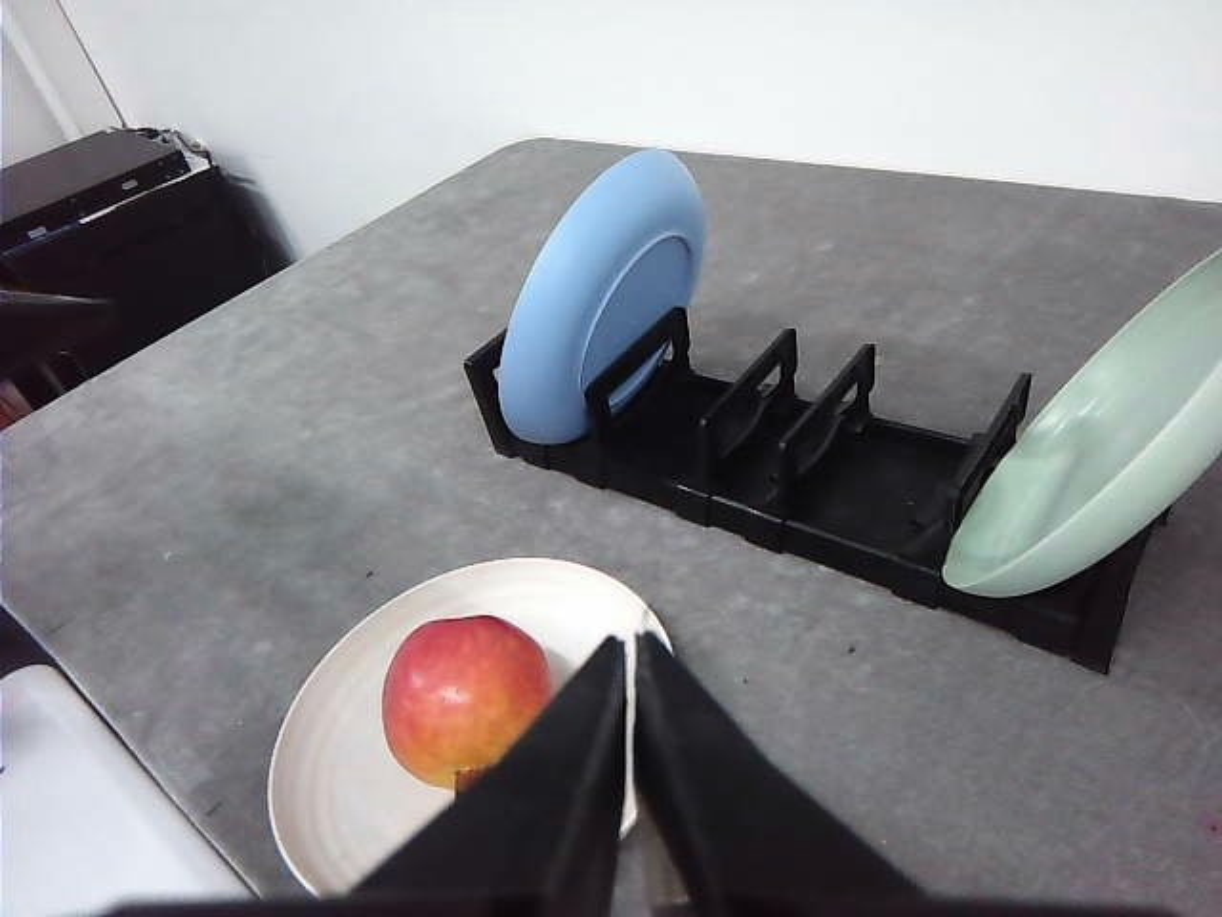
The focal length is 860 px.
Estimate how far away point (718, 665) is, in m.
0.446
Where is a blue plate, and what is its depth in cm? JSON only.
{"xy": [617, 262], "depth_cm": 48.0}
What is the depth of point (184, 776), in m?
0.459
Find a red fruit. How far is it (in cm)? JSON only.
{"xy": [468, 679], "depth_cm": 37.6}
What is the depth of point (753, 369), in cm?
51.4
